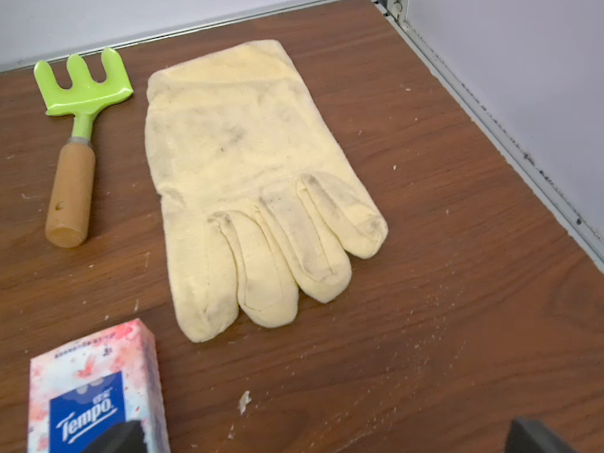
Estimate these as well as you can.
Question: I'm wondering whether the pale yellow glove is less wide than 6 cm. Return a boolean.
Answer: False

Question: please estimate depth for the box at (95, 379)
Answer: 18.9 cm.

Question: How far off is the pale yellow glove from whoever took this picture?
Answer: 27.2 cm.

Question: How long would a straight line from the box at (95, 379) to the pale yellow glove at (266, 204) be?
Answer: 13.8 cm.

